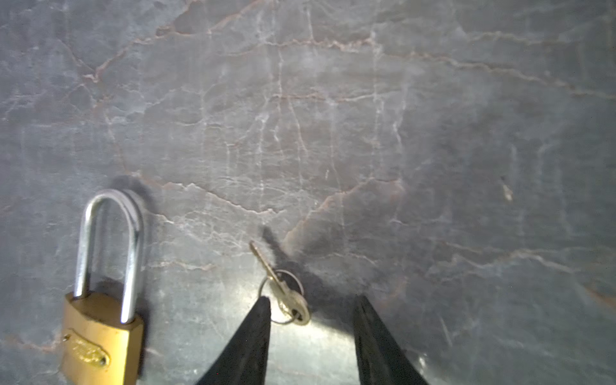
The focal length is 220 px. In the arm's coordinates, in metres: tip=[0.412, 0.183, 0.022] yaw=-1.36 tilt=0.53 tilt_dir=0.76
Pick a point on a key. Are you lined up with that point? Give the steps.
Key: at (292, 301)
Spot straight below the gripper: (314, 297)
Offset right in the image ≈ -0.011 m
Offset up in the image ≈ -0.003 m
Image right, in the arm's axes = (cos(yaw), sin(yaw)) = (cos(-1.36), sin(-1.36)) = (0.209, -0.978)
Image up, in the arm's axes = (-sin(yaw), cos(yaw)) = (0.978, 0.209)
Move = offset right × image right + offset up × image up = -0.011 × (0.209, -0.978) + (-0.003) × (0.978, 0.209) = (-0.005, 0.010) m
New position = tip + move = (0.412, 0.183) + (-0.005, 0.010) = (0.407, 0.193) m
Length of the move = √((-0.005)² + 0.010²) = 0.011 m
Lined up (within 0.02 m)? 0.011 < 0.02, so yes
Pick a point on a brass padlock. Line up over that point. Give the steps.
Brass padlock: at (101, 324)
Spot straight below the gripper: (314, 297)
Offset right in the image ≈ -0.124 m
Offset up in the image ≈ -0.026 m
Image right, in the arm's axes = (cos(yaw), sin(yaw)) = (cos(-1.36), sin(-1.36)) = (0.209, -0.978)
Image up, in the arm's axes = (-sin(yaw), cos(yaw)) = (0.978, 0.209)
Move = offset right × image right + offset up × image up = -0.124 × (0.209, -0.978) + (-0.026) × (0.978, 0.209) = (-0.051, 0.116) m
New position = tip + move = (0.412, 0.183) + (-0.051, 0.116) = (0.361, 0.299) m
Length of the move = √((-0.051)² + 0.116²) = 0.127 m
Lined up to begin with (within 0.02 m)? 0.127 ≥ 0.02, so no
